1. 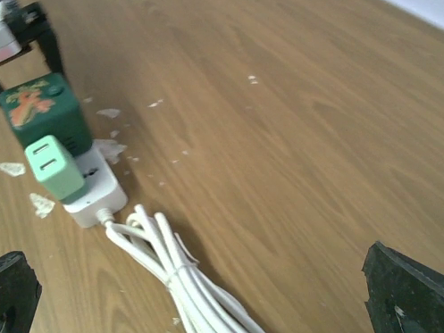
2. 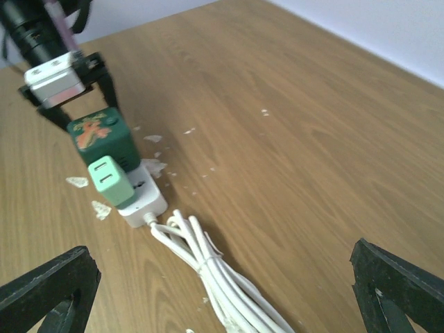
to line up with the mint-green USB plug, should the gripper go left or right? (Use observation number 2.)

Left.

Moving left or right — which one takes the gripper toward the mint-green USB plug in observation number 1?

Left.

